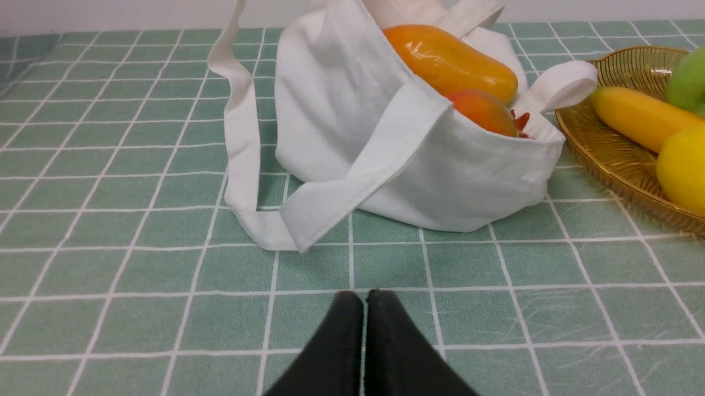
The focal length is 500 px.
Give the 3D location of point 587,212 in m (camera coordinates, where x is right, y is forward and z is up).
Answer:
(0.160, 0.344, -0.006)

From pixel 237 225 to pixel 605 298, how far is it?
0.231 metres

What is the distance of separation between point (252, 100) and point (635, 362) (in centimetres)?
28.8

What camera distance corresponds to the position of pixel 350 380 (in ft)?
0.255

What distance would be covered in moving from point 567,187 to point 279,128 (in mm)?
211

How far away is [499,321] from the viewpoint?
0.908 feet

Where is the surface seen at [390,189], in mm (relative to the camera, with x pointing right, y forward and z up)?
(22, 316, 9)

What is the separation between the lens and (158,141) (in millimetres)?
404

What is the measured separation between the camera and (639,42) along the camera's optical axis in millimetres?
546

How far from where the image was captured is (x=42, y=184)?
0.362 meters

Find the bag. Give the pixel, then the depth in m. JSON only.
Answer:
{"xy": [440, 176], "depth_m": 0.284}

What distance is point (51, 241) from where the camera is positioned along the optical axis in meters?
0.319

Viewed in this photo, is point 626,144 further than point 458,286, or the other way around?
point 626,144

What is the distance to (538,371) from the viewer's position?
254 millimetres

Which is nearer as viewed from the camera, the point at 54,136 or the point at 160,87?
the point at 54,136

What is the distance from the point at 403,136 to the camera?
0.776 ft

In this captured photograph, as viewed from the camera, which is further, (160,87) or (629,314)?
(160,87)

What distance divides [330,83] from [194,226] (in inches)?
5.11
